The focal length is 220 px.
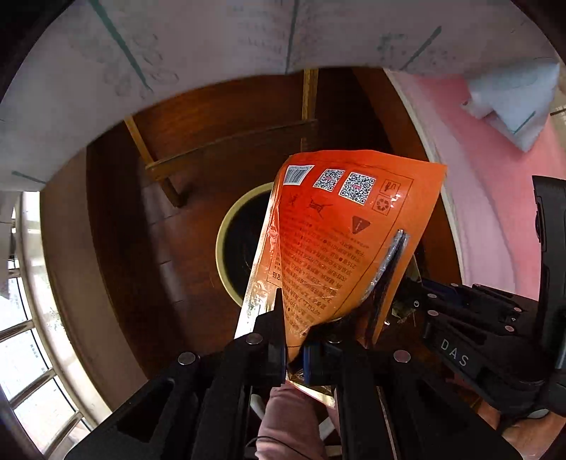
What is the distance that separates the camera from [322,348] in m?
0.08

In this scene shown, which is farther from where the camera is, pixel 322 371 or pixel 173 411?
pixel 322 371

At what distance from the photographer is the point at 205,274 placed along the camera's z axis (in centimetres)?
59.5

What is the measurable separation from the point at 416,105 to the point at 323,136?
340 millimetres

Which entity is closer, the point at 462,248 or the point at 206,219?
the point at 462,248

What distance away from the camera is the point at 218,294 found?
23.65 inches

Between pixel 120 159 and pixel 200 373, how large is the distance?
808 mm

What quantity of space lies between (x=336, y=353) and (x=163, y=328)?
2.283 feet

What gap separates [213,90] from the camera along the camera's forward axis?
0.59 metres

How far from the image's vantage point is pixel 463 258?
0.38 metres

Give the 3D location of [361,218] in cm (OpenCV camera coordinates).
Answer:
(3.0, -1.1, 9.2)

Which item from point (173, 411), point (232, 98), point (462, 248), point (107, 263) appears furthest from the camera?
point (232, 98)

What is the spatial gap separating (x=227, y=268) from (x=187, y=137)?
19.19 inches

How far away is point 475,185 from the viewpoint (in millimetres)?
291

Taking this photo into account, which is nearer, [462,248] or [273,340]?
[273,340]

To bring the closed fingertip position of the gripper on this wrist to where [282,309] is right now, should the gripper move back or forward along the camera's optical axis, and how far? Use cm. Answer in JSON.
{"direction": "back", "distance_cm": 2.8}

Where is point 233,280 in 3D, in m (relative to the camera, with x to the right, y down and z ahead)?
(-0.104, 0.066, 0.370)

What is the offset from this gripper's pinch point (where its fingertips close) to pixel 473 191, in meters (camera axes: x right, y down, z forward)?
(0.349, -0.134, 0.173)

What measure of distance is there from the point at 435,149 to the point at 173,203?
687 millimetres

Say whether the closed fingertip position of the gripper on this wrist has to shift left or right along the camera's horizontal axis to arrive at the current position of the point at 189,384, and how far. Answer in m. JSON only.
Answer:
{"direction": "left", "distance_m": 0.034}

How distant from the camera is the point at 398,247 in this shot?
3.34 inches

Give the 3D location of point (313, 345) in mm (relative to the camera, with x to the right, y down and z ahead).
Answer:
(8, 41, 80)

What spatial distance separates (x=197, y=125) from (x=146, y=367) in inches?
31.49

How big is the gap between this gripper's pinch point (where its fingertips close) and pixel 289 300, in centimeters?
3.3

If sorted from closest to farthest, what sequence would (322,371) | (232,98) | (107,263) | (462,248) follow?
(322,371) → (462,248) → (107,263) → (232,98)

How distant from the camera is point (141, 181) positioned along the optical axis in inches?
21.83

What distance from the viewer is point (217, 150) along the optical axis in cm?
44.3
